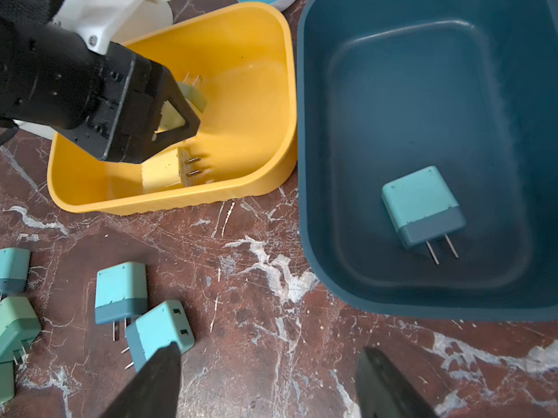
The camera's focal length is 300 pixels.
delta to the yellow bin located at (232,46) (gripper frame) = left: 3.7 centimetres, up: 7.1 centimetres, forward: 27.2 centimetres
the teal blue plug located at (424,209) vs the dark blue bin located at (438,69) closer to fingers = the teal blue plug
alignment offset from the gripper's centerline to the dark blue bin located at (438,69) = right: 14.8 centimetres, up: 5.7 centimetres
